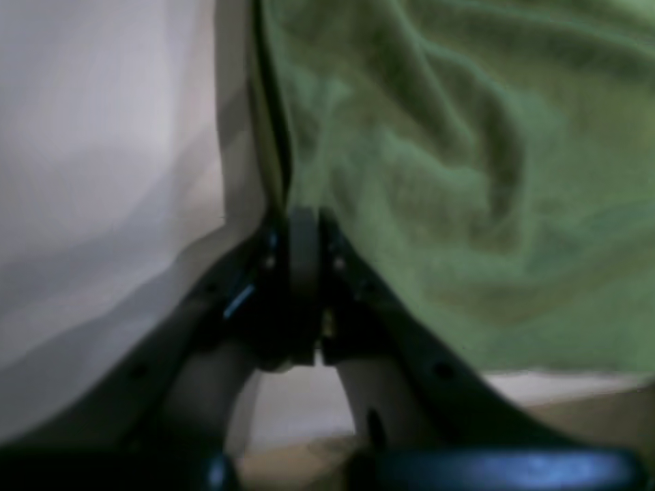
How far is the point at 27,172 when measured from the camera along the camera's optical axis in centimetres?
7.8

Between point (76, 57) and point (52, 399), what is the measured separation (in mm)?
83

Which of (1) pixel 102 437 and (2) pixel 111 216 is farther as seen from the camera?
(2) pixel 111 216

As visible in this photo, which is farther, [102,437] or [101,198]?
[101,198]

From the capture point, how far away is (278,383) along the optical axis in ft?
0.386

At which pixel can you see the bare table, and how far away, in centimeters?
(22, 136), 7.7 centimeters

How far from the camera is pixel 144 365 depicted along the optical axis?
0.196ft

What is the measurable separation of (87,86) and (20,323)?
0.058 m

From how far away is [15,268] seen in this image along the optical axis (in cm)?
7.9

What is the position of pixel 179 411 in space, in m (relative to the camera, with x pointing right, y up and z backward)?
(-0.025, -0.028, -0.060)

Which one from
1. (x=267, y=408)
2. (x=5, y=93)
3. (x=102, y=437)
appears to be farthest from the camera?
(x=267, y=408)

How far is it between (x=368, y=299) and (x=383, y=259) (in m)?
0.057

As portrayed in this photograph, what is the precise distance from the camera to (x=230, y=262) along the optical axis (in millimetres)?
90

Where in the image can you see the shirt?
(499, 170)

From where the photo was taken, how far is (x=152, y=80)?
0.088 metres

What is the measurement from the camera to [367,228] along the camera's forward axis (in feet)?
0.431

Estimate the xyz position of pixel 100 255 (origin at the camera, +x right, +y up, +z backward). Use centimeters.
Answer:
(-5.6, -0.2, -8.7)

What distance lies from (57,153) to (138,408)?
0.064 meters

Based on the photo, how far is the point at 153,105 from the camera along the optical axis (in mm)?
89
